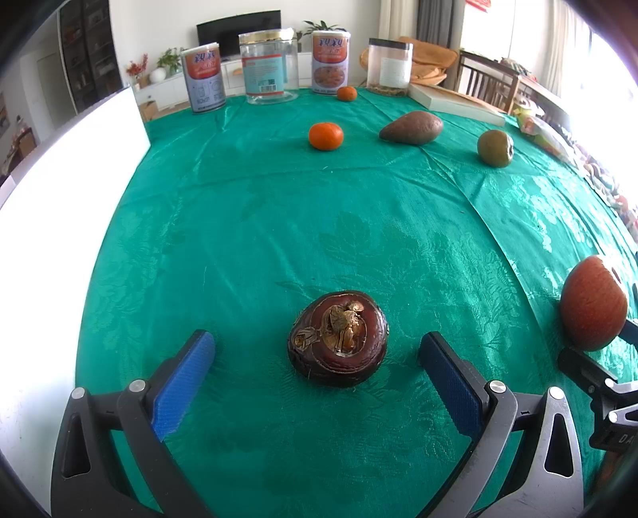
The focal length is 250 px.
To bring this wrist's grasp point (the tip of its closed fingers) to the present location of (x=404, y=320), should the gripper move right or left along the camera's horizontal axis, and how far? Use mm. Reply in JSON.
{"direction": "right", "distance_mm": 46}

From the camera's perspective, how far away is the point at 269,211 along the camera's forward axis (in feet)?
0.547

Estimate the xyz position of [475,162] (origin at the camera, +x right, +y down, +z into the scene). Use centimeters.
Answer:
(18.4, -11.6, 22.4)

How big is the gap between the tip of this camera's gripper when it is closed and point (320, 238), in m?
0.054

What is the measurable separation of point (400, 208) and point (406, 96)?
37.9 cm

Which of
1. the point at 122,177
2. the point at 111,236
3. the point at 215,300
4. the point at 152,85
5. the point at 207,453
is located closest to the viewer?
the point at 207,453

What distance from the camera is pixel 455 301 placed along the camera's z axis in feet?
0.406

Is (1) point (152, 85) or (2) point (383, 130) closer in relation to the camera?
(2) point (383, 130)

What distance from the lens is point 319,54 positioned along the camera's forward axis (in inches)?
11.43

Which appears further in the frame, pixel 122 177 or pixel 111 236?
pixel 122 177

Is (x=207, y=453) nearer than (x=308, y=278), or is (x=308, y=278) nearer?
(x=207, y=453)

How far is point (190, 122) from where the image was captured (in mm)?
295

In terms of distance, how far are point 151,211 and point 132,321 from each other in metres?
0.102

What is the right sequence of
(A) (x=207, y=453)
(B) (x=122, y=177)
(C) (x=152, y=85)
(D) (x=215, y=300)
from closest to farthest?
1. (A) (x=207, y=453)
2. (D) (x=215, y=300)
3. (B) (x=122, y=177)
4. (C) (x=152, y=85)

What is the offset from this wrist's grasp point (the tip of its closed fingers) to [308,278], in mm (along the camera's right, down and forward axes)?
(-4, -27, 4)

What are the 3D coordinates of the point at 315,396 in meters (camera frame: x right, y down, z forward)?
(0.000, 0.059, 0.098)

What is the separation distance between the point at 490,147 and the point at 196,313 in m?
0.318

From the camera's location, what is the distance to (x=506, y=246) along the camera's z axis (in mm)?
149

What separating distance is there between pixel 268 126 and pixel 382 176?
16.1cm

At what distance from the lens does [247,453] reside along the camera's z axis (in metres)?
0.080

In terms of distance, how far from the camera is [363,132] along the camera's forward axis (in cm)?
24.7

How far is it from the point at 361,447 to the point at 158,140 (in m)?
0.402

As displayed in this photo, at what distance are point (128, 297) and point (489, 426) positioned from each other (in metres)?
0.189

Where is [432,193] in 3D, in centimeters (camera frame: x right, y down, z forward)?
(9.6, -5.8, 18.2)

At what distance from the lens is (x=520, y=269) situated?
0.446 ft

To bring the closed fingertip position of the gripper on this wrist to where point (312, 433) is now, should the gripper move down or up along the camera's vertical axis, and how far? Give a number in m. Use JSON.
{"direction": "down", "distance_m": 0.038}

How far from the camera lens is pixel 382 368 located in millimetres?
104
